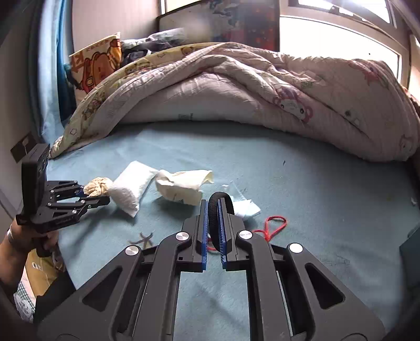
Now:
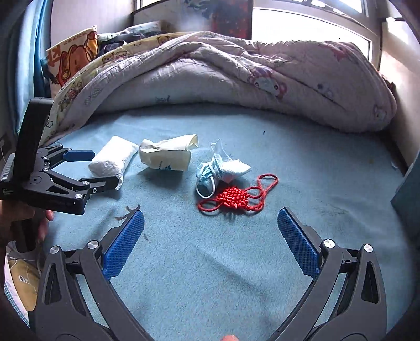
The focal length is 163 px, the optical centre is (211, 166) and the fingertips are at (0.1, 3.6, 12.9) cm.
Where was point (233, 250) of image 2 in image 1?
[227, 289]
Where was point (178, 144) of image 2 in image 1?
[191, 180]
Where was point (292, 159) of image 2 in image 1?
[307, 198]
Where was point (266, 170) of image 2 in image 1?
[276, 211]
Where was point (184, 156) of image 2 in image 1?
[197, 194]
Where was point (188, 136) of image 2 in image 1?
[203, 172]
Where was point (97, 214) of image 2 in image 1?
[114, 235]
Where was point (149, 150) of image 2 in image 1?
[164, 183]
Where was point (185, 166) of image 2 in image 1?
[197, 202]
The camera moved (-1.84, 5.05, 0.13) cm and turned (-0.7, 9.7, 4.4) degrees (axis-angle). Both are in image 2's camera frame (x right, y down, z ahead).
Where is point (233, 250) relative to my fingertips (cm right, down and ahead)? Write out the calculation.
Same point in image 1: (227, 289)
Lens distortion: too large to triangulate
Estimated depth ≈ 14.5 cm
Right of the camera ≈ 2.2 cm
Down from the camera ≈ 8.4 cm
Offset = (right, down, depth) − fingertips = (2.2, 8.4, 14.5) − (0.1, 3.6, 12.9) = (2.1, 4.8, 1.6) cm
Between the fingers? no
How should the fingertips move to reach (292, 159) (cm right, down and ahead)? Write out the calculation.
Same point in image 1: (307, 198)
Lens distortion: too large to triangulate
Estimated depth ≈ 25.3 cm
Right of the camera ≈ 13.8 cm
Down from the camera ≈ -1.1 cm
Offset = (right, down, depth) − fingertips = (13.8, -1.1, 25.3) − (0.1, 3.6, 12.9) = (13.7, -4.7, 12.4) cm
Between the fingers? no
